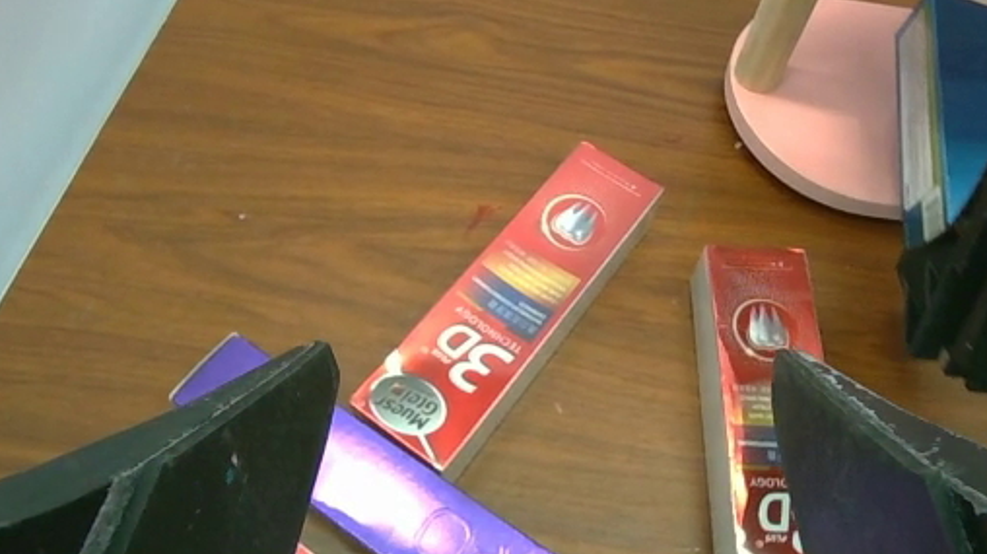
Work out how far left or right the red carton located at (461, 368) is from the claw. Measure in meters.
0.054 meters left

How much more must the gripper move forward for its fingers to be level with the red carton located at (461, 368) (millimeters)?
116 millimeters

